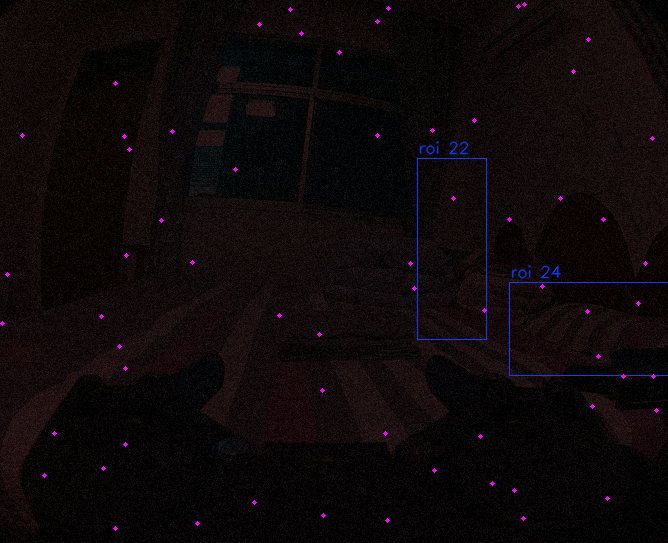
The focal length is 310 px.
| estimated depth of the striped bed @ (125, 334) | 0.5 meters. |
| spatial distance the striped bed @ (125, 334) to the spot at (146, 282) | 0.7 meters. |
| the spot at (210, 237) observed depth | 1.9 meters. |
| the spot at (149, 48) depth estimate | 1.6 meters. |
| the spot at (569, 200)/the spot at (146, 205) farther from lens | The spot at (146, 205). |
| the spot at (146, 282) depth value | 1.1 meters. |
